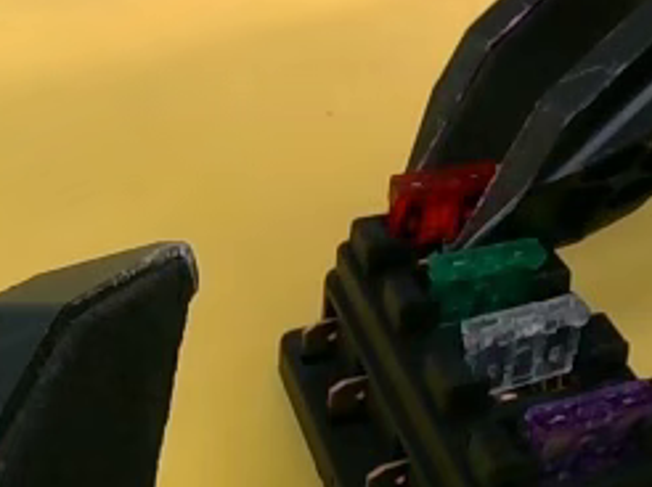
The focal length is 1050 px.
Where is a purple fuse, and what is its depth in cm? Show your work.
Location: (579, 435)
Endpoints: (590, 393), (610, 470)
Apparent span = sqrt((610 - 590)**2 + (470 - 393)**2) = 80 px
Actual span ~ 1.0 cm
Distance from the camera = focal length * actual span / apparent span = 1050 * 1.0 / 80 = 13.1 cm
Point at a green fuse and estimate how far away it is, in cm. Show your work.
Location: (473, 281)
Endpoints: (430, 289), (537, 272)
Apparent span = sqrt((537 - 430)**2 + (289 - 272)**2) = 108 px
Actual span ~ 1.6 cm
Distance from the camera = focal length * actual span / apparent span = 1050 * 1.6 / 108 = 15.6 cm
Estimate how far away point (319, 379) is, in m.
0.172
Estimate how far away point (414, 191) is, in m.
0.166
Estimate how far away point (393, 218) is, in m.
0.168
